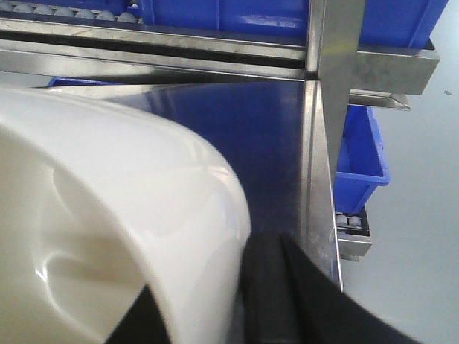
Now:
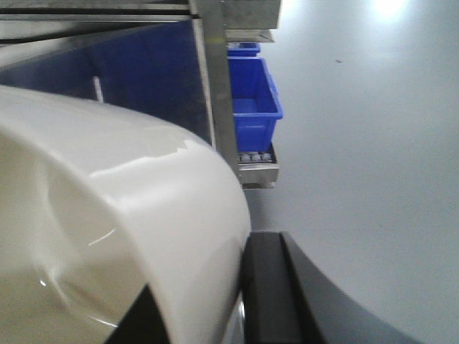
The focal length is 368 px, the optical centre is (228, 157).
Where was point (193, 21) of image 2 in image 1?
[307, 83]
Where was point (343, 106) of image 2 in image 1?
[458, 164]
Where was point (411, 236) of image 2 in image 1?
out of view
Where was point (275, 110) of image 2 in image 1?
[379, 174]
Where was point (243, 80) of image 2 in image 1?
hidden
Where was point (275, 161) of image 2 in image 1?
[367, 232]
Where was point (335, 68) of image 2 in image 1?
[453, 112]
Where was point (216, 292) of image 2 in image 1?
moved
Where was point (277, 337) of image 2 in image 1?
on the gripper
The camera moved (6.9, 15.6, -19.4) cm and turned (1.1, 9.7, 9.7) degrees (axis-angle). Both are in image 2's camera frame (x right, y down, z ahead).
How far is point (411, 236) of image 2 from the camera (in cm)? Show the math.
Same point in image 1: out of view, so can't triangulate
Estimated depth ≈ 118.2 cm
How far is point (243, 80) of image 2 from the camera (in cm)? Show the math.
Same point in image 1: hidden, so can't triangulate
Estimated depth ≈ 152.1 cm
